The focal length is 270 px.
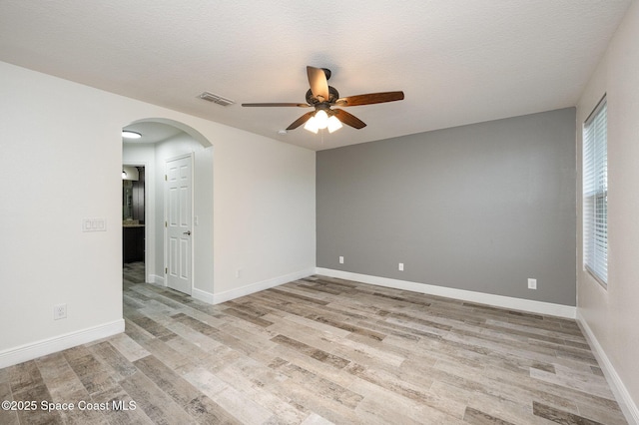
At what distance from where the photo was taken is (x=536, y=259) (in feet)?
11.3

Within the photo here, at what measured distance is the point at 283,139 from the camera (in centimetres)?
466

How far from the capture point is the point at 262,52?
2100mm

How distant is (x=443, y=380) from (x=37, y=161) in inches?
154

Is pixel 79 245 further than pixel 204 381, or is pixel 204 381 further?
pixel 79 245

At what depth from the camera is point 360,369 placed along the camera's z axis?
7.35ft

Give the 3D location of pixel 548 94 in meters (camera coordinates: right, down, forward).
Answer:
(2.44, -1.26, 2.87)

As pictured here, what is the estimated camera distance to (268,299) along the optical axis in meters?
4.01

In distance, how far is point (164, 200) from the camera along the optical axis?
4715 mm

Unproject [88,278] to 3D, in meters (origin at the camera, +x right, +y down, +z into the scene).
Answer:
(-2.31, 0.66, 2.69)

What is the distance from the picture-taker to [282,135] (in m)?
4.40

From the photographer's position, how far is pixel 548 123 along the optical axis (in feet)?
11.1

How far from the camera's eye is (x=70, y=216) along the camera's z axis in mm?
2580

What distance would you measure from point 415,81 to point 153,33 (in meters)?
2.19

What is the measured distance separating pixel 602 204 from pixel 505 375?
178 centimetres

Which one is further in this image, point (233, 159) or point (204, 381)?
point (233, 159)

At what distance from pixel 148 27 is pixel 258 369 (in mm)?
2666

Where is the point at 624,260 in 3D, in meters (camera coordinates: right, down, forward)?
(2.02, 0.32, 1.78)

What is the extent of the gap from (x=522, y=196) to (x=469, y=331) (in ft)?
6.37

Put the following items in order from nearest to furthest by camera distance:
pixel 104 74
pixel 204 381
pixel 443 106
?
1. pixel 204 381
2. pixel 104 74
3. pixel 443 106

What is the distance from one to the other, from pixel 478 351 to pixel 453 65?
8.47ft

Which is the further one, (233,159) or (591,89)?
(233,159)

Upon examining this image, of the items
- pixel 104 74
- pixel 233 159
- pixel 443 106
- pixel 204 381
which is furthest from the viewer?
pixel 233 159
